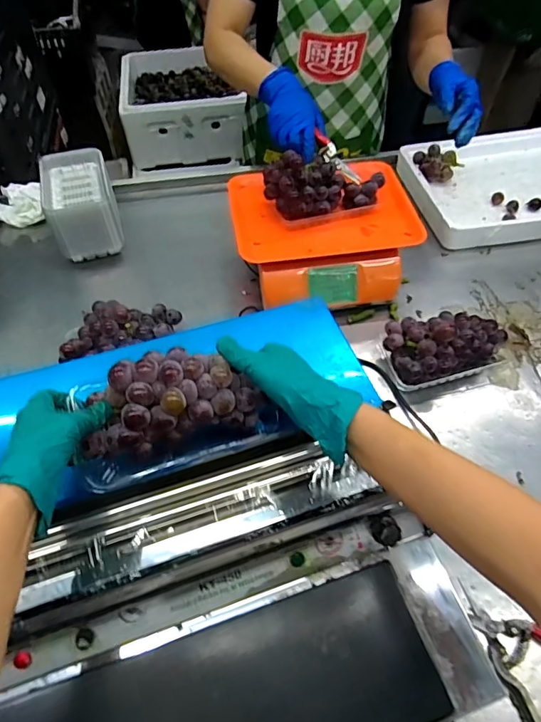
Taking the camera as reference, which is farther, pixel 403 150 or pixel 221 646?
pixel 403 150

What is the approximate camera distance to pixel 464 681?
41.4 cm

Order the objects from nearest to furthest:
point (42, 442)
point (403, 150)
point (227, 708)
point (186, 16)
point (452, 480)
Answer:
1. point (452, 480)
2. point (42, 442)
3. point (227, 708)
4. point (403, 150)
5. point (186, 16)

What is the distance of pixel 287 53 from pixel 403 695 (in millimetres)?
1083

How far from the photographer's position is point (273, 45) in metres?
0.979

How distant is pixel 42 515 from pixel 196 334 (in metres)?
0.365

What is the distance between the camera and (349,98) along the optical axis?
3.381ft

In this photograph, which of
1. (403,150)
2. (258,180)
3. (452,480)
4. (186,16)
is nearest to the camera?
(452,480)

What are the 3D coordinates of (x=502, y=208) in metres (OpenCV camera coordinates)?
(0.497, -0.326, 1.008)

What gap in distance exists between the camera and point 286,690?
15.56 inches

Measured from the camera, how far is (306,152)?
81.2 centimetres

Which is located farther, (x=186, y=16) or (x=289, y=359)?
(x=186, y=16)

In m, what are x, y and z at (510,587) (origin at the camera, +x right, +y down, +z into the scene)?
(0.154, 0.145, 0.302)

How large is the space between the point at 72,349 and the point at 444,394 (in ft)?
1.869

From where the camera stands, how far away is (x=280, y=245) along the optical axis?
30.05 inches

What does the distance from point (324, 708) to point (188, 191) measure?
101.8 centimetres

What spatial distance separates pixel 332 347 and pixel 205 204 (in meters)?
0.655

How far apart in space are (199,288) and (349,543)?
57.1 cm

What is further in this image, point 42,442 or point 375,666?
point 375,666

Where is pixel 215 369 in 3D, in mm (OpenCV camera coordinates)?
(-50, 7, 426)

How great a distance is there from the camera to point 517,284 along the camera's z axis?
87.3 centimetres

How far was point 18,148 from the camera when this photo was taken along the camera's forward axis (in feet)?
3.659

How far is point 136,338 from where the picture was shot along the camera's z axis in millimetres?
714
